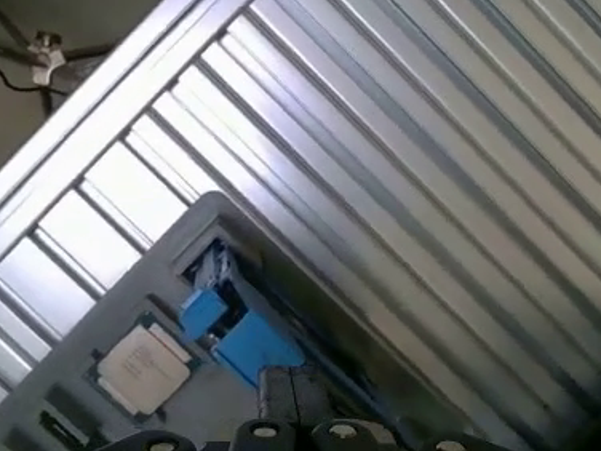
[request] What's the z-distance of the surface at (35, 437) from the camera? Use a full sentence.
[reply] Seen from the camera, the surface at (35, 437) lies at a depth of 363 mm.
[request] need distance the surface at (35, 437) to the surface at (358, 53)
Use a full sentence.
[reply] The direct distance between the surface at (35, 437) and the surface at (358, 53) works out to 294 mm.
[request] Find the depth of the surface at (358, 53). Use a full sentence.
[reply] Looking through the camera, the surface at (358, 53) is about 364 mm away.
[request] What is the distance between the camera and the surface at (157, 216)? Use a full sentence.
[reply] Relative to the camera, the surface at (157, 216) sits at a depth of 363 mm.
